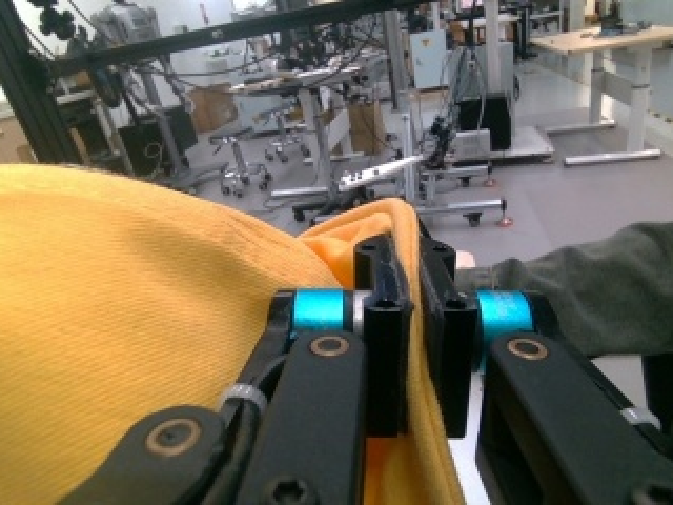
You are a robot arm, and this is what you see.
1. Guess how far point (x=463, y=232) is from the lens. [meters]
2.331
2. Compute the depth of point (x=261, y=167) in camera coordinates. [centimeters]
362.0
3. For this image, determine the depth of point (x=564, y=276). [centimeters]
40.5
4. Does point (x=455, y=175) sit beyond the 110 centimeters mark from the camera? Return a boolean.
True
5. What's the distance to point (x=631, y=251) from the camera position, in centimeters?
39.6
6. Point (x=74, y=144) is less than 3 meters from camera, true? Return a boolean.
True
